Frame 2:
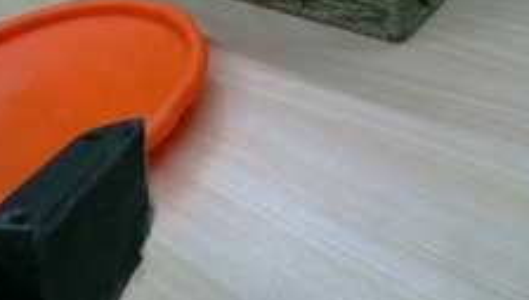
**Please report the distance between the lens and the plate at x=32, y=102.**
I'd estimate 25.4 cm.

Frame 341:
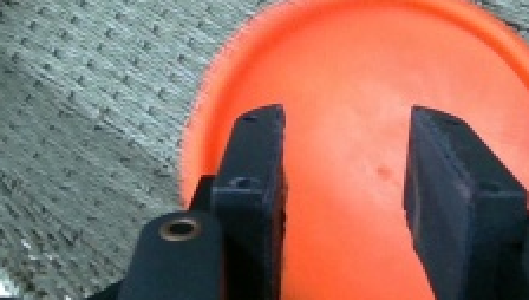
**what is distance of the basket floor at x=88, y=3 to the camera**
The basket floor at x=88, y=3 sits about 30.4 cm away.

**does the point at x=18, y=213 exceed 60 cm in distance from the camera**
No.

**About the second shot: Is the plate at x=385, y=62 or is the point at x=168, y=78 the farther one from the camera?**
The point at x=168, y=78 is farther.

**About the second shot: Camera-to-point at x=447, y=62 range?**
Its depth is about 19.9 cm.

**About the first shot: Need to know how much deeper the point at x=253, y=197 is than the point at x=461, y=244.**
By about 3.0 cm.

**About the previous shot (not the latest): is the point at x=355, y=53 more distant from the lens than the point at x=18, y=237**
Yes.

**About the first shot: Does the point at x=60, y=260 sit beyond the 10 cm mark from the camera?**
No.

